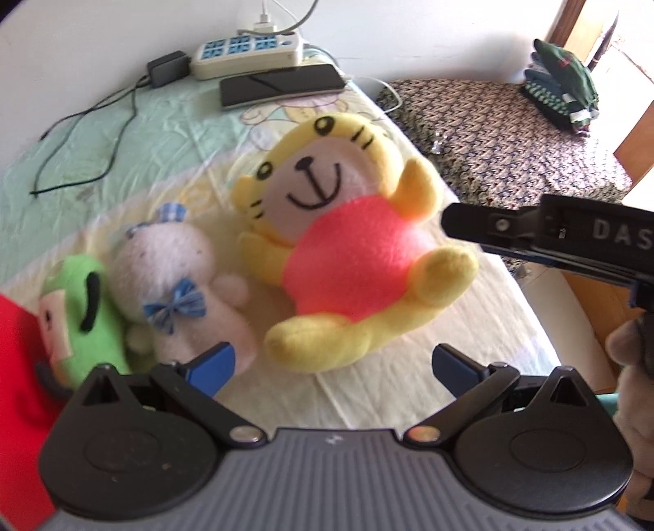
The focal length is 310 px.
(1) Find the difference in distance from the camera, the point at x=143, y=172 versus the point at x=135, y=266.
Solution: 4.6 inches
(2) Find the difference in distance from the camera, the point at x=256, y=214 versus the point at x=350, y=449.
Solution: 5.6 inches
(3) Find the difference in distance from the camera, the point at x=221, y=209 versus the point at x=137, y=247.
Solution: 3.9 inches
(4) What's the z-distance of the point at x=489, y=262 from the camera?
Solution: 10.1 inches
(5) How long would a straight line from the point at x=256, y=214 to the point at x=350, y=449 be?
Solution: 6.8 inches
(6) How far does the point at x=143, y=172 sit from the point at x=137, y=247?
Solution: 6.8 inches
